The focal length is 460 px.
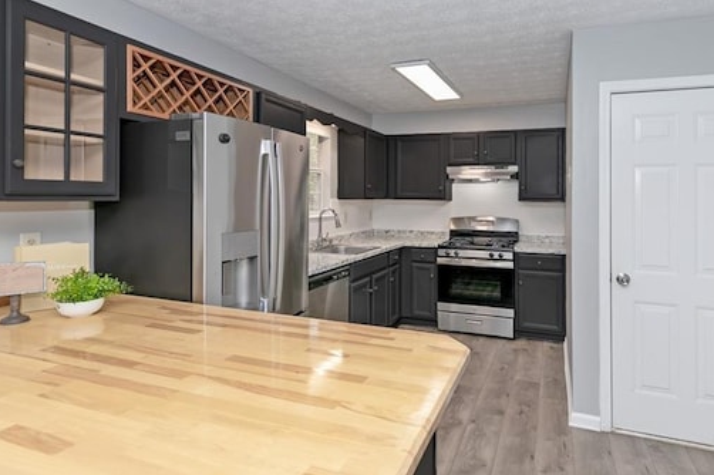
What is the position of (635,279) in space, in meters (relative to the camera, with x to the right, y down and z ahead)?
(1.72, 0.26, 2.77)

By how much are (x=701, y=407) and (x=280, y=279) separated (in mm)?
2601

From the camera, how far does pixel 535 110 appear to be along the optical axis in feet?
16.5

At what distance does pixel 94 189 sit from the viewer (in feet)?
7.08

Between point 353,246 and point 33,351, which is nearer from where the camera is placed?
point 33,351

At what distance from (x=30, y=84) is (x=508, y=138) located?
4313 mm

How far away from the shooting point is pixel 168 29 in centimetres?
279

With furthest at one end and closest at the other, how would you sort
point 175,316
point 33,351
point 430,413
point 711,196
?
point 711,196 > point 175,316 > point 33,351 > point 430,413

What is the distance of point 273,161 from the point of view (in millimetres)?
2667

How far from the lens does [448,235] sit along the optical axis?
5.61 meters

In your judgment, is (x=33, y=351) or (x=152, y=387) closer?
(x=152, y=387)

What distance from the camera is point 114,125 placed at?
2.22 m

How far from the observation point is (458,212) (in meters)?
5.54

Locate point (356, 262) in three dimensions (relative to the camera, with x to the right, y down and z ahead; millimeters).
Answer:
(1, 212, 4069)

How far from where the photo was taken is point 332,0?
243cm

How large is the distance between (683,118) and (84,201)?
3.26 m

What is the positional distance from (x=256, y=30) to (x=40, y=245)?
1.72 meters

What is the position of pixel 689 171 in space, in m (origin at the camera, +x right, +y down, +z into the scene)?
(1.96, -0.39, 2.60)

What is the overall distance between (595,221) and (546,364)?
169 centimetres

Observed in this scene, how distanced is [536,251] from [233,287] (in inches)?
126

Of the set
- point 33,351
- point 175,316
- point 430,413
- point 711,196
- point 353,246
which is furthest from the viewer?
point 353,246

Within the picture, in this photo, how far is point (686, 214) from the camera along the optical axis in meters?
2.62

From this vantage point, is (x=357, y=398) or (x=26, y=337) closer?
(x=357, y=398)
